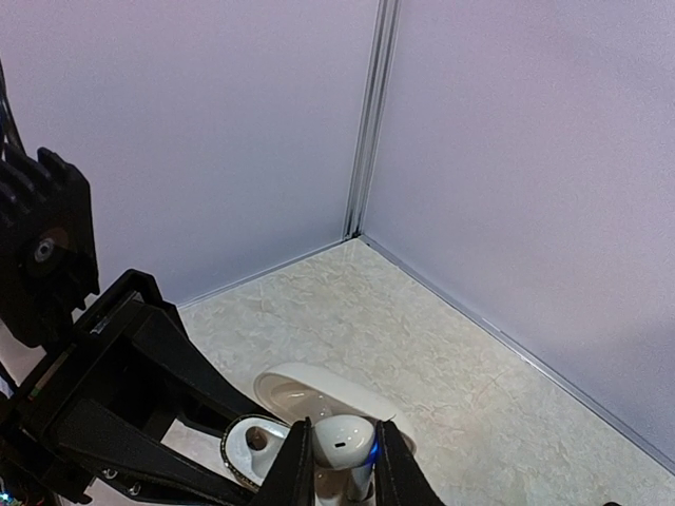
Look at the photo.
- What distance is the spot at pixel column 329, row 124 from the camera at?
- 65.7 centimeters.
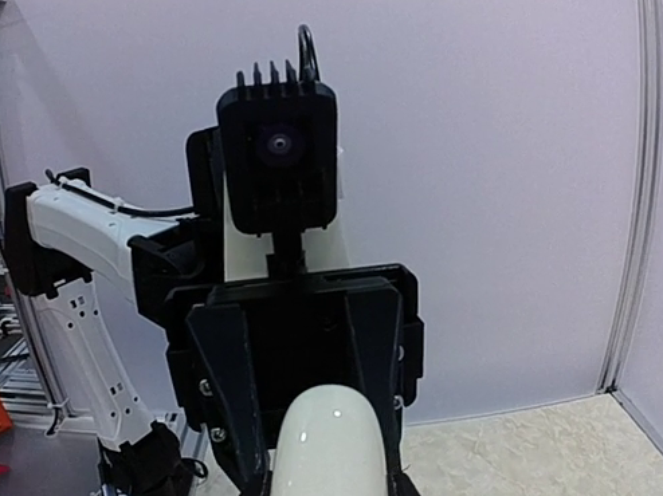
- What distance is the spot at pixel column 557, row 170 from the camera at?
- 62.5 centimeters.
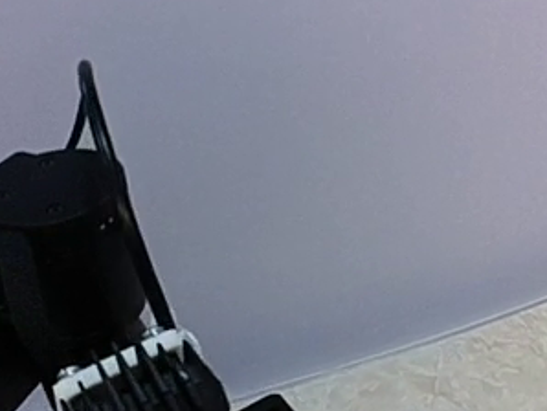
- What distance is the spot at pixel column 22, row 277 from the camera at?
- 21.1 centimeters.
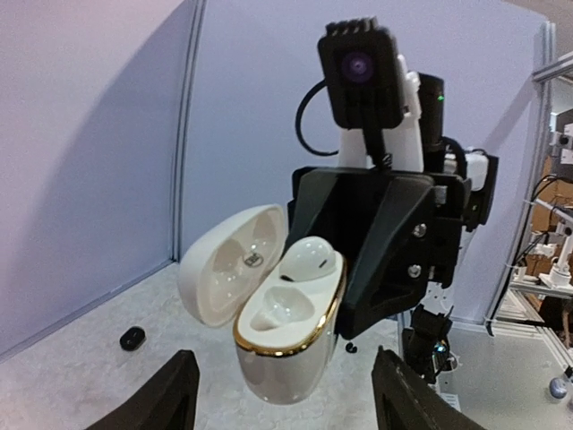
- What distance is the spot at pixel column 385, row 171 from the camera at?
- 15.1 centimeters.
